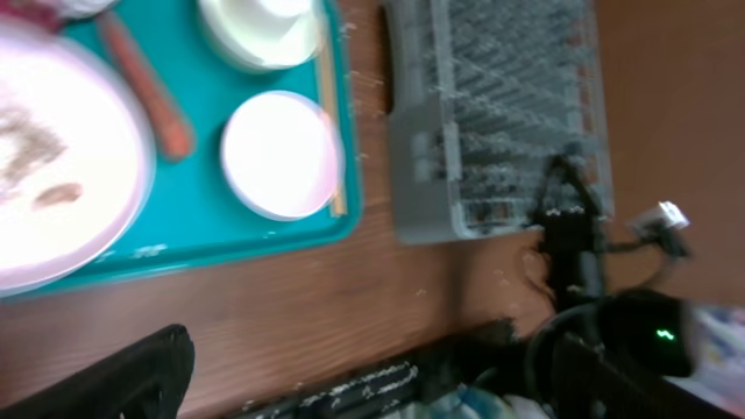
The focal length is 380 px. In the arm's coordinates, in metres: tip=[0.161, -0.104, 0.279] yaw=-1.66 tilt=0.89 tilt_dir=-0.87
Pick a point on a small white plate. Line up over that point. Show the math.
Small white plate: at (58, 82)
Spot straight below the gripper: (143, 282)
Offset right in the picture ≈ -0.069 m
Offset up in the picture ≈ 0.150 m
Picture right, in the arm's axes = (cos(yaw), sin(yaw)) = (cos(-1.66), sin(-1.66)) = (-0.089, -0.996)
Picture up, in the arm's axes = (-sin(yaw), cos(yaw)) = (0.996, -0.089)
Move = offset right × picture right + offset up × picture up = -0.069 × (-0.089, -0.996) + 0.150 × (0.996, -0.089) = (0.156, 0.055) m
Target = tip + move = (0.161, -0.104) + (0.156, 0.055) = (0.317, -0.049) m
Length of the move = √(0.156² + 0.055²) = 0.165 m
Already lined up (within 0.02 m)? 0.165 ≥ 0.02, so no
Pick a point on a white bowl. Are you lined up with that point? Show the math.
White bowl: at (283, 151)
Spot straight below the gripper: (143, 282)
Offset right in the picture ≈ 0.117 m
Offset up in the picture ≈ 0.132 m
Picture right, in the arm's axes = (cos(yaw), sin(yaw)) = (cos(-1.66), sin(-1.66)) = (-0.089, -0.996)
Picture up, in the arm's axes = (-sin(yaw), cos(yaw)) = (0.996, -0.089)
Move = offset right × picture right + offset up × picture up = 0.117 × (-0.089, -0.996) + 0.132 × (0.996, -0.089) = (0.121, -0.128) m
Target = tip + move = (0.161, -0.104) + (0.121, -0.128) = (0.282, -0.232) m
Length of the move = √(0.121² + (-0.128)²) = 0.176 m
Lined up (within 0.02 m)? 0.176 ≥ 0.02, so no
